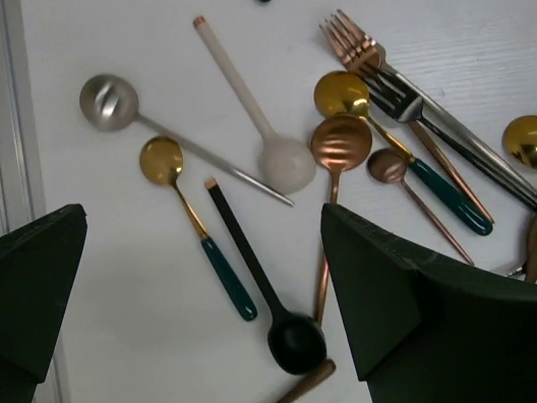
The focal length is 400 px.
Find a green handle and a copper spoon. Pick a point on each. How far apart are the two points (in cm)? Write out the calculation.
Green handle: at (453, 198), depth: about 32.0 cm
Copper spoon: at (388, 166), depth: about 32.9 cm
Difference in the image plane: about 5.6 cm
Depth difference = 32.9 - 32.0 = 0.9 cm
Total distance = sqrt(difference in the image plane^2 + depth difference^2) = sqrt(5.6^2 + 0.9^2) = 5.7 cm
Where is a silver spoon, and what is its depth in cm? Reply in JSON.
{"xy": [109, 105], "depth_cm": 34.9}
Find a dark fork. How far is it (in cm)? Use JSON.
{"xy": [392, 97], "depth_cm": 32.0}
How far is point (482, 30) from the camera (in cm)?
32.5
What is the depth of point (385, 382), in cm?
9.4
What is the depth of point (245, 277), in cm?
35.4
